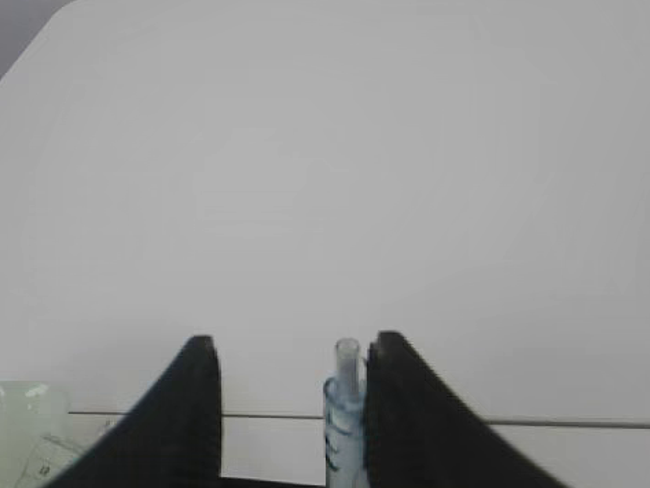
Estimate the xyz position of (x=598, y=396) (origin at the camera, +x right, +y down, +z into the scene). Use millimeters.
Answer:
(110, 61, 284)

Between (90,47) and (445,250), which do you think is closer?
(445,250)

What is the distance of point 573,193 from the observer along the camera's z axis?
1.172 feet

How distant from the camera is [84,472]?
0.253 ft

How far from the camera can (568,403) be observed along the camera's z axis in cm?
28.7

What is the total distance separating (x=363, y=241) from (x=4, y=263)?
1.017 ft

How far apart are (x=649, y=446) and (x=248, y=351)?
0.196 meters

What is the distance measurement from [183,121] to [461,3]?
246 millimetres

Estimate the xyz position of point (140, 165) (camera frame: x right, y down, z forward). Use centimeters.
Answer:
(-15.3, -6.5, 55.0)

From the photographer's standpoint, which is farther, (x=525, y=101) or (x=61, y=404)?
(x=525, y=101)

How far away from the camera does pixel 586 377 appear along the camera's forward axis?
29.1 centimetres

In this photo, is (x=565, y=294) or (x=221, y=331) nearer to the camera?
(x=565, y=294)

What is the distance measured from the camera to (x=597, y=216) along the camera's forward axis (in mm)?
342

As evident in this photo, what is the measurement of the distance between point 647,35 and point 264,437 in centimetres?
32.8

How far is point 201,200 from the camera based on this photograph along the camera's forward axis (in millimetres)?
483

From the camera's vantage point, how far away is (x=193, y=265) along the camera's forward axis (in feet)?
1.435

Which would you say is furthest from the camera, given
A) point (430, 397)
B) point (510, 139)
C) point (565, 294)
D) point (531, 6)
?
point (531, 6)

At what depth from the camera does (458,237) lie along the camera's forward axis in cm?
36.7

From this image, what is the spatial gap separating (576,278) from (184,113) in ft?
1.227

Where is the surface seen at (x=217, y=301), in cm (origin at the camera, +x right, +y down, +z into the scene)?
(-6.5, 3.5, 40.6)

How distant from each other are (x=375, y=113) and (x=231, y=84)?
0.560 ft

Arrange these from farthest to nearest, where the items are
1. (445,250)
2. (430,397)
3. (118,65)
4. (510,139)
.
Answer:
(118,65), (510,139), (445,250), (430,397)

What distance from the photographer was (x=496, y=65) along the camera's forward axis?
456 mm
